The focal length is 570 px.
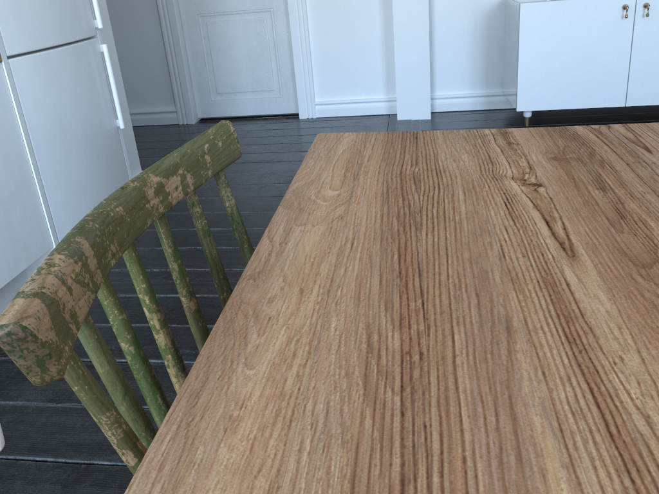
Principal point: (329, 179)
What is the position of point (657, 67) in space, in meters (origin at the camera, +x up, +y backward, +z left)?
(0.62, -3.15, -1.82)

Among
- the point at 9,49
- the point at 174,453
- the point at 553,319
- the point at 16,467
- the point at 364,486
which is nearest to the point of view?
the point at 364,486

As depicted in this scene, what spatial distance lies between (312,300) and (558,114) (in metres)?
3.49

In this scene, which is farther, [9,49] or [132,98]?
[132,98]

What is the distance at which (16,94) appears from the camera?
1876 mm

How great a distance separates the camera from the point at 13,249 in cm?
185

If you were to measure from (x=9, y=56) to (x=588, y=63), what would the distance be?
285 cm

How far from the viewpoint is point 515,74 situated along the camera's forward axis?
11.0 ft

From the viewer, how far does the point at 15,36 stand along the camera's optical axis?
6.13 ft

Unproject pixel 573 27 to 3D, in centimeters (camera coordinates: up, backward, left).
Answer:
(84, -313, -135)

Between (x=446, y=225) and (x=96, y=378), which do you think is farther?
(x=96, y=378)

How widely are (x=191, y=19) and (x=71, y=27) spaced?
6.39ft

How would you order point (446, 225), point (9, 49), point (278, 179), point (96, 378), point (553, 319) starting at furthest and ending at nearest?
point (278, 179), point (9, 49), point (96, 378), point (446, 225), point (553, 319)

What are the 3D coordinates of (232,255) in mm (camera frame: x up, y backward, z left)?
(-293, -2176, 374)

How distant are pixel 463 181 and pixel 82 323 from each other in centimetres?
52

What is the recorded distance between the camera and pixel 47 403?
1.48 metres

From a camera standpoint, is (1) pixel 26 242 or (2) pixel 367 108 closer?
(1) pixel 26 242

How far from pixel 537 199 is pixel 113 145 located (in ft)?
6.94

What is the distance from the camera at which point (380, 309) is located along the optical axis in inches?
19.9

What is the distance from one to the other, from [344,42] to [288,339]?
358cm

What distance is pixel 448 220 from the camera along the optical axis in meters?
0.67

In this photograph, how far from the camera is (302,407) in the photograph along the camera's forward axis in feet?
1.31

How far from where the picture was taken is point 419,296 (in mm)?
521
